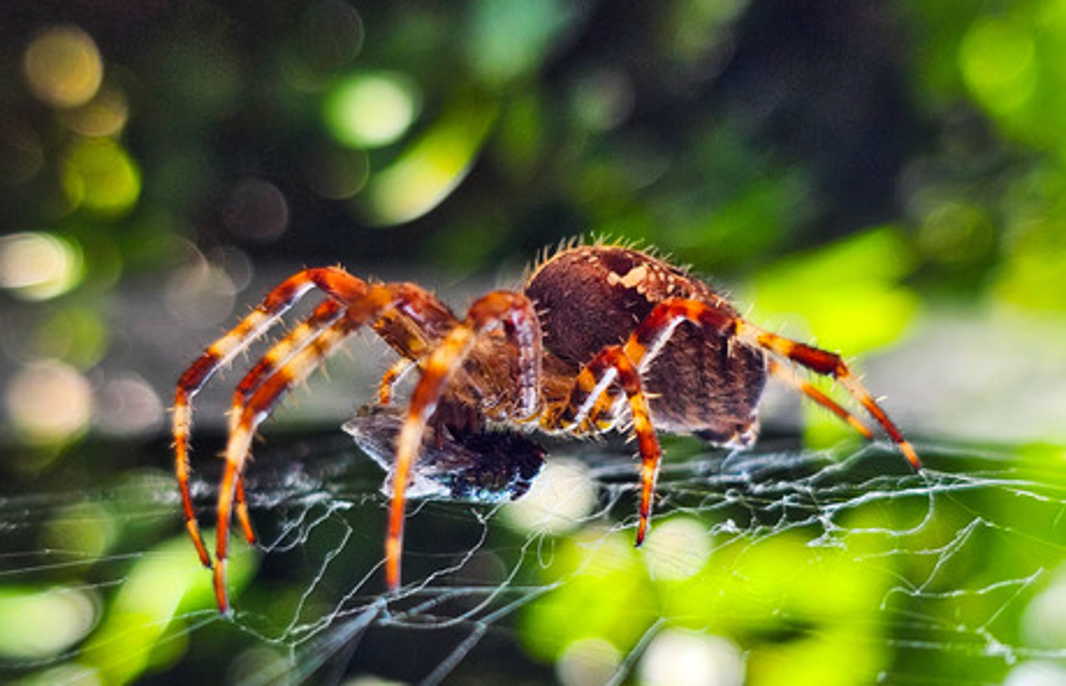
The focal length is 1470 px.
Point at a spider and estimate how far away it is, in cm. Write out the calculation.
Position in the image: (515, 376)
Edges: (174, 404), (835, 355)
Apparent span = sqrt((835 - 174)^2 + (404 - 355)^2) = 663 px
Real span: about 3.2 cm
Depth = focal length * real span / apparent span = 1470 * 3.2 / 663 = 7.1 cm
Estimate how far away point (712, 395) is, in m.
0.073
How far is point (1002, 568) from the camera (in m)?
0.056
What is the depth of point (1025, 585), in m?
0.054
